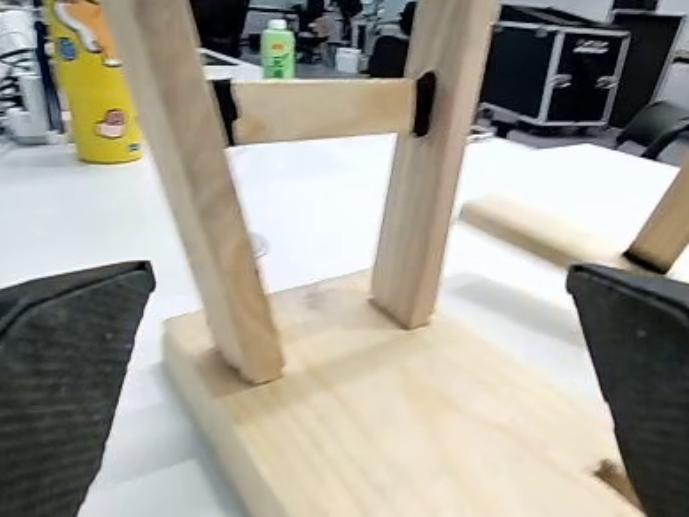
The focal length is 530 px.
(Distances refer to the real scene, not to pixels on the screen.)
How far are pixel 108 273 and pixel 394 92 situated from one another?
0.614 feet

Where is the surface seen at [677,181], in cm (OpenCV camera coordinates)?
(17.7, -4.1, 28.1)

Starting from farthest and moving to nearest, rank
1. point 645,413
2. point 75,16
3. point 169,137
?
point 75,16
point 169,137
point 645,413

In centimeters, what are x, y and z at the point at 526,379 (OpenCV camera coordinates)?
(8.2, 5.4, 24.2)

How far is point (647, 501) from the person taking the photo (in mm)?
73

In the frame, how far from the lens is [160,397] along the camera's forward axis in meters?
0.25

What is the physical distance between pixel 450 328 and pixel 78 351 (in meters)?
0.22

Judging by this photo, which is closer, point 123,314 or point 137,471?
point 123,314

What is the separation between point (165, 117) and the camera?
0.18m

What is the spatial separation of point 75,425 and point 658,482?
0.254 ft

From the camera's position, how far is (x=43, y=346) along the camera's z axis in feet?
0.22

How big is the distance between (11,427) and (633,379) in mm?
79

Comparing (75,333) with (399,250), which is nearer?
(75,333)

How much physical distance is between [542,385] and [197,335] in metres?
0.16

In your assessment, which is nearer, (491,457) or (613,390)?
(613,390)

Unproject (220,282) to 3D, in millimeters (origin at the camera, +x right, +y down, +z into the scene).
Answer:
(-47, 9, 203)

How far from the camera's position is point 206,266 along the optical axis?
20.5 cm

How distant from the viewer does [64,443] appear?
71 millimetres

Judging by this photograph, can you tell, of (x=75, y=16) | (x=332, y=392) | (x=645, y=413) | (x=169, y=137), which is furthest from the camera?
(x=75, y=16)

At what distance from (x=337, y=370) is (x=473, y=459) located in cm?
6.9

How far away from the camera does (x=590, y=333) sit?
3.42 inches

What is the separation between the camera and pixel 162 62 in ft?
0.56

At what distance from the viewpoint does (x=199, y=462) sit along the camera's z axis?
218 millimetres
